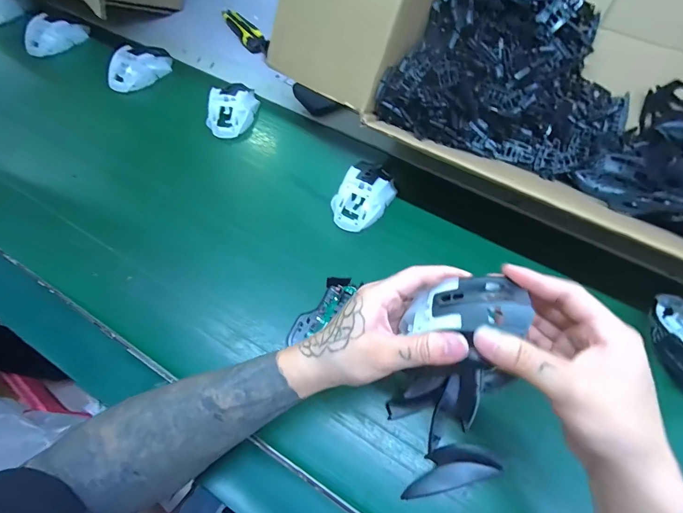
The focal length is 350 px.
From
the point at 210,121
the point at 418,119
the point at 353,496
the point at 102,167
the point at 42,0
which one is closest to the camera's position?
the point at 353,496

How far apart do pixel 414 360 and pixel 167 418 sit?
0.192 metres

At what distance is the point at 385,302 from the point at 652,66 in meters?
0.467

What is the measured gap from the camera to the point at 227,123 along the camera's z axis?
0.523 metres

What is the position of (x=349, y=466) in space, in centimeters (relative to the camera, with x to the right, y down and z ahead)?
(0.8, 19.2, 31.6)

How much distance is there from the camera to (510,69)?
40.4cm

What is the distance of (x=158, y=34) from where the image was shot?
2.149ft

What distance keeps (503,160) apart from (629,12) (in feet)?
0.718

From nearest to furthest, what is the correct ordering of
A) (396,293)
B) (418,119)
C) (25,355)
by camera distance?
(396,293) → (418,119) → (25,355)

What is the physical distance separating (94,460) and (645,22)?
0.706 meters

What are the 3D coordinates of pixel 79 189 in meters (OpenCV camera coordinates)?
(-0.767, -0.197, 1.027)

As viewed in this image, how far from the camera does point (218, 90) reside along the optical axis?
53.6 cm

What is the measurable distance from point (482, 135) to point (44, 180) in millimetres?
1086

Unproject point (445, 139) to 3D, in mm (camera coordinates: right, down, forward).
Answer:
(118, -131, 391)

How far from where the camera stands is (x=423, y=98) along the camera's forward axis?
0.382 meters

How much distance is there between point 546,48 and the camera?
0.410 metres

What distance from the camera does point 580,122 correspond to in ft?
1.462

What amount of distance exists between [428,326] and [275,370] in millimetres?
122

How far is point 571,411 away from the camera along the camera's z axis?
0.640 feet

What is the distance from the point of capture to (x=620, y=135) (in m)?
0.437

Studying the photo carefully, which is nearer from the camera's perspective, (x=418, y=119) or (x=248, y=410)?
(x=248, y=410)

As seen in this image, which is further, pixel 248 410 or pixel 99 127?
pixel 99 127

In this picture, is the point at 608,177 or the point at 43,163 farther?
the point at 43,163
